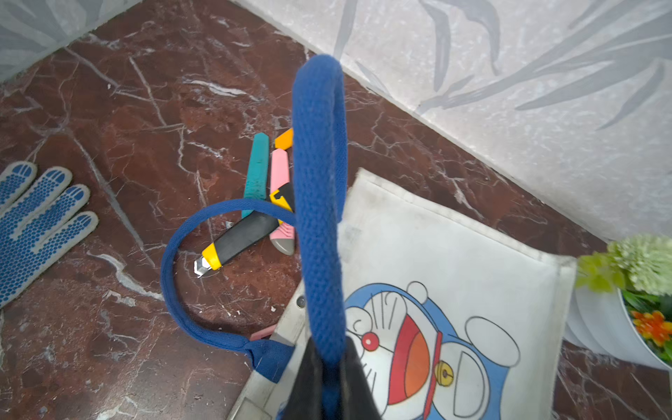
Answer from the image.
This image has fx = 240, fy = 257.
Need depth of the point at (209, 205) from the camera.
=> 33.2 centimeters.
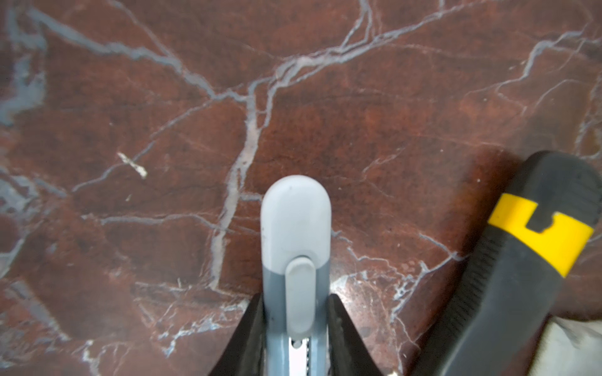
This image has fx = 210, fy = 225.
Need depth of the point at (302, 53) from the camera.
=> 7.9 centimeters.
